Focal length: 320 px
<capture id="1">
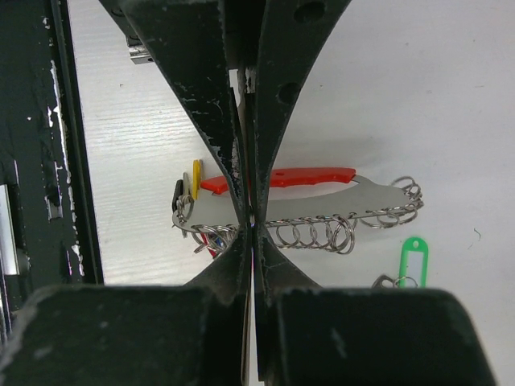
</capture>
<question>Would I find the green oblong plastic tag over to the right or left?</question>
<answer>right</answer>
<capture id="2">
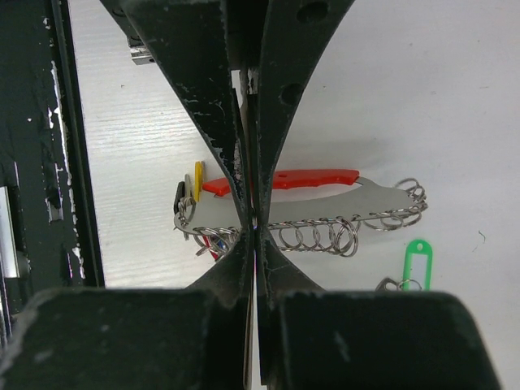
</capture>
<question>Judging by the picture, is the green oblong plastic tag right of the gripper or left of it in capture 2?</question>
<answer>right</answer>
